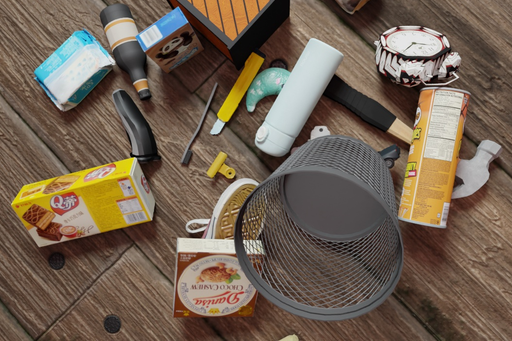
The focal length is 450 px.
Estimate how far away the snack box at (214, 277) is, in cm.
76.2
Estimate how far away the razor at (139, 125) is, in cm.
84.6
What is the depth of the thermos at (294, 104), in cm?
77.4
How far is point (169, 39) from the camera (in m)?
0.769
